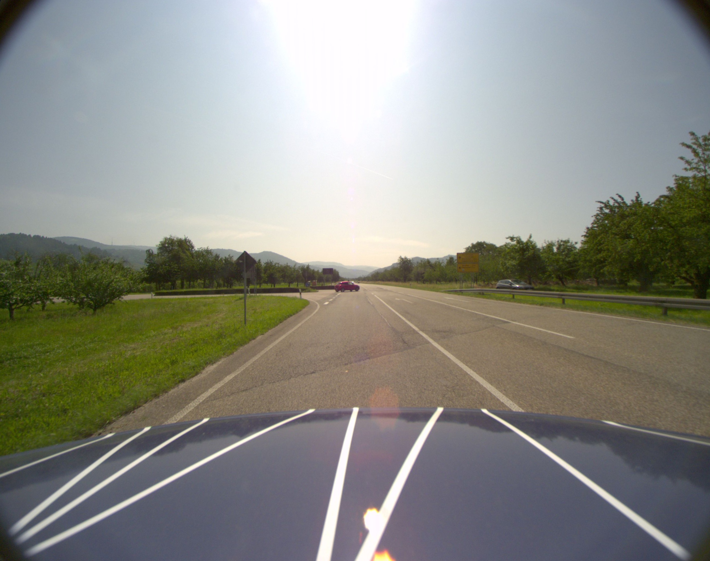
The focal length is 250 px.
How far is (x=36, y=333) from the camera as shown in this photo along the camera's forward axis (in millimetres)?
9900

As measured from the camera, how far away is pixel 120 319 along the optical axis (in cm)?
1303

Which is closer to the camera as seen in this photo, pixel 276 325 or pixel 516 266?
pixel 276 325

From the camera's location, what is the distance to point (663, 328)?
749 cm

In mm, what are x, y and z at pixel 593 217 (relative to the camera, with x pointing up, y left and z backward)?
(6134, -22200, -23330)

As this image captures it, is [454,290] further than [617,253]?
Yes

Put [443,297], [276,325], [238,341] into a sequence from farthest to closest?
[443,297] > [276,325] > [238,341]

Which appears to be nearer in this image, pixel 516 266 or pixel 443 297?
pixel 443 297

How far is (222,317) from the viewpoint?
13.7m

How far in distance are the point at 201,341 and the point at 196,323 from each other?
18.2 feet

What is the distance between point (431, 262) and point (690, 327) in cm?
7418

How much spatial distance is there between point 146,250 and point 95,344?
77977mm

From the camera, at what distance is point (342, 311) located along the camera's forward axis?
13.5 metres

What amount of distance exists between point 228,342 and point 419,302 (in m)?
14.1

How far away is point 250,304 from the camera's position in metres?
20.9

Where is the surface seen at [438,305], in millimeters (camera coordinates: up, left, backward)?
(-1404, -5125, -15625)

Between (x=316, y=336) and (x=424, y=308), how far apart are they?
27.9 ft

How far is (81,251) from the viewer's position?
15.2 m

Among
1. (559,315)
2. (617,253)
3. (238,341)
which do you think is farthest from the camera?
(617,253)

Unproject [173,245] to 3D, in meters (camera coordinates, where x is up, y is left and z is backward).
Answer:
(9.55, 46.56, -63.40)

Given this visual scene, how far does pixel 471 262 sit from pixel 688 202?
15.4m

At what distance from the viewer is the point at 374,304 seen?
17829mm

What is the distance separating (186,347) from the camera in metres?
7.00
